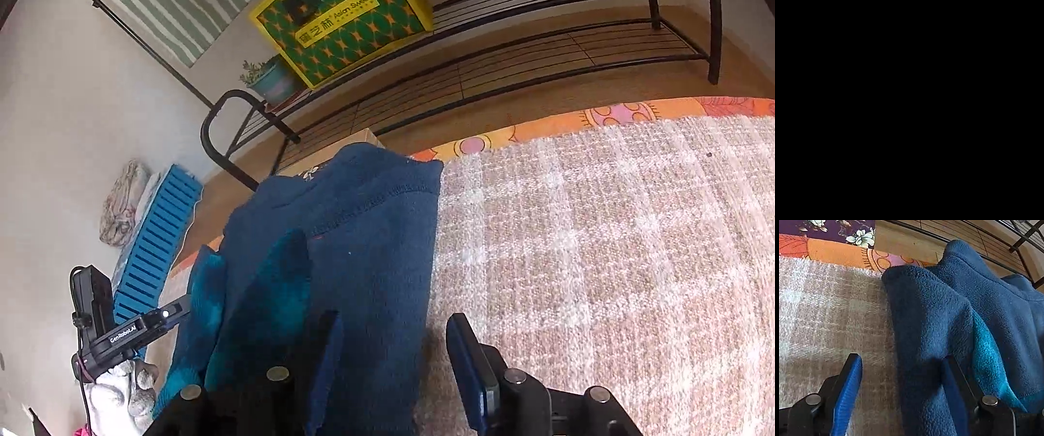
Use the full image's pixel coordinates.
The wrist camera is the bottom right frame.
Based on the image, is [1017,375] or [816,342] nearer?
[816,342]

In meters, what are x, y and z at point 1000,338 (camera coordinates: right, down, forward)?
(0.080, 0.010, 0.174)

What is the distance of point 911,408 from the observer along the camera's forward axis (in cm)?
12.0

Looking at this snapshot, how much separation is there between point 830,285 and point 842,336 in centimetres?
4.1

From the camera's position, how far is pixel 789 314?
124 mm

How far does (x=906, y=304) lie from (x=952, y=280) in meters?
0.055

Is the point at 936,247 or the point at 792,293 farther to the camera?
the point at 936,247

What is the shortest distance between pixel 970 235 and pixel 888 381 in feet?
3.209

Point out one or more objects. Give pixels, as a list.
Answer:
- folded navy-and-teal fleece jacket (993, 330)

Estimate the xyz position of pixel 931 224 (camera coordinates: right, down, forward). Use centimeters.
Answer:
(8.8, -42.6, 79.5)

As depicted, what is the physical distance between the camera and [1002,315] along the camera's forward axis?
0.182 metres

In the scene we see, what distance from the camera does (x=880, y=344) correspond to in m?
0.146

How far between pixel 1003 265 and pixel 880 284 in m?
0.968

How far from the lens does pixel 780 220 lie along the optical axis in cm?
28.7

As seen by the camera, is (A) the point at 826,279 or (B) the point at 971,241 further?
(B) the point at 971,241

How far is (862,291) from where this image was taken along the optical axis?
15.7 centimetres

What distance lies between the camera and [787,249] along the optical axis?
5.57 inches

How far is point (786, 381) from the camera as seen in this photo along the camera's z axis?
108 mm
